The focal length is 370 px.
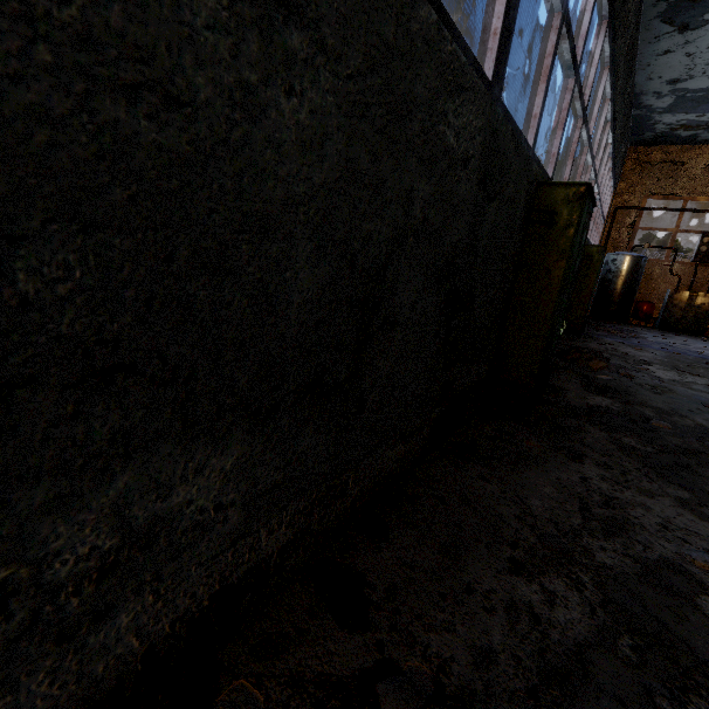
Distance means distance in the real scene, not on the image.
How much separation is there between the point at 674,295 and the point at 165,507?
18500 mm

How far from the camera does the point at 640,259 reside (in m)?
14.4

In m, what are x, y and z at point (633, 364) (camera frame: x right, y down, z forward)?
(5.80, 0.21, 7.68)

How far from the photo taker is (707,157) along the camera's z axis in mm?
13788

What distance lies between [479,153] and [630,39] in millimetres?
7903

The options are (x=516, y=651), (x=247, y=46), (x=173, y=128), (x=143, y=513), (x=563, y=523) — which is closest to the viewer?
(x=173, y=128)

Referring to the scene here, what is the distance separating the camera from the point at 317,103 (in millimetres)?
1201

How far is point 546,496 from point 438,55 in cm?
286

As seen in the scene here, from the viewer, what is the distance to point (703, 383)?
6.88 meters

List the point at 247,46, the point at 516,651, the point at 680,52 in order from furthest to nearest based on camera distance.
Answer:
the point at 680,52 → the point at 516,651 → the point at 247,46

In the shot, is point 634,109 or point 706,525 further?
point 634,109

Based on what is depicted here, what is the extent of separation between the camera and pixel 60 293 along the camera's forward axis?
0.77 m

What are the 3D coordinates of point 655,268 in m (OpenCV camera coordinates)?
(12.34, -3.51, 15.13)

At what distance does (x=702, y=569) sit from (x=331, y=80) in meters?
3.26

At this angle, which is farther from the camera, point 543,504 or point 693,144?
point 693,144

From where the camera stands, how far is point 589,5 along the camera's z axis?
4.09 metres

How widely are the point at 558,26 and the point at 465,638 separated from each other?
15.1 feet

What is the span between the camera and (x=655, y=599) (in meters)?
1.97

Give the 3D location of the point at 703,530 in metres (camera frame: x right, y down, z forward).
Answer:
(2.47, 1.24, 2.60)

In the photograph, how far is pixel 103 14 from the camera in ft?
2.36

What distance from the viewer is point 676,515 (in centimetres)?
274

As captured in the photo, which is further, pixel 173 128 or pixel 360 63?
pixel 360 63

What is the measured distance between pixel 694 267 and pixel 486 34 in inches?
688
